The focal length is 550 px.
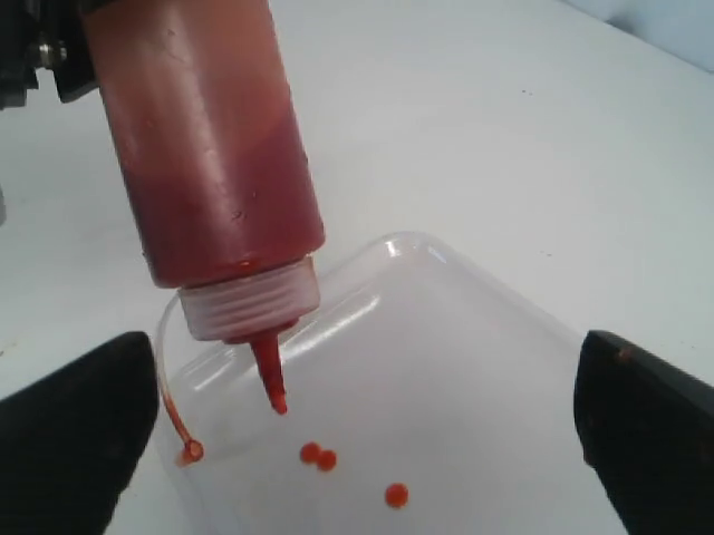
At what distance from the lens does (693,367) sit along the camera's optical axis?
10.47 inches

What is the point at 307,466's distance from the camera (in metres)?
0.265

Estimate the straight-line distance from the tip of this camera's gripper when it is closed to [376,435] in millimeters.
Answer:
161

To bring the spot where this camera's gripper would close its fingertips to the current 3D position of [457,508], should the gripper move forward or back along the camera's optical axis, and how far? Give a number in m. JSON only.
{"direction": "forward", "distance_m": 0.117}

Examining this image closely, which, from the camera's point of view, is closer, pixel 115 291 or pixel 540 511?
pixel 540 511

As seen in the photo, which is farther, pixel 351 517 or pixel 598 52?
pixel 598 52

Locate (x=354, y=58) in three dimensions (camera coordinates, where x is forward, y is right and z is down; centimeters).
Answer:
(60.2, -0.3, -20.4)

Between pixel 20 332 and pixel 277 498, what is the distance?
0.794 feet

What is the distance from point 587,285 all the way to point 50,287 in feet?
1.235

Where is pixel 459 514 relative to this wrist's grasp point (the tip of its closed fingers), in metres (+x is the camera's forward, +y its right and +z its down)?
(0.115, 0.042, 0.081)

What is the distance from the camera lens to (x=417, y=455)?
0.258 meters

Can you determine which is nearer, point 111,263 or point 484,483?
point 484,483

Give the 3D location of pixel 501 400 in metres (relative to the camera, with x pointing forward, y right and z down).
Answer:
(0.271, 0.071, 0.076)

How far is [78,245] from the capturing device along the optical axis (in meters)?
0.450

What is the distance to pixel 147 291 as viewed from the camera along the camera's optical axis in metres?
0.393

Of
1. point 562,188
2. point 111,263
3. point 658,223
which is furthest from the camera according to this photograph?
point 111,263

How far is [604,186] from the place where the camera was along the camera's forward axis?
1.231 feet

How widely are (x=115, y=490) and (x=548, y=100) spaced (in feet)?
1.471

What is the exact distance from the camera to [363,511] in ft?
0.802

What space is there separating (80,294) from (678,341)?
0.385 metres

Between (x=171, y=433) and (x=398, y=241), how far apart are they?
0.590ft

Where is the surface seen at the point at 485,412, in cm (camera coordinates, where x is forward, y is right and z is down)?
(26.7, 6.2, 8.1)

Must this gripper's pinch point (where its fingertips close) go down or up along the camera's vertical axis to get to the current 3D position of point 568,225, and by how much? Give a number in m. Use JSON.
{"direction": "up", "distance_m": 0.046}

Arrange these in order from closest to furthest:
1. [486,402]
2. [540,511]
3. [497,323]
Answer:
[540,511], [486,402], [497,323]

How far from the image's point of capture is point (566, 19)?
0.577 meters

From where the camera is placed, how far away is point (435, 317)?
31.6 centimetres

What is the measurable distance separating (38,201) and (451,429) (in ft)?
1.448
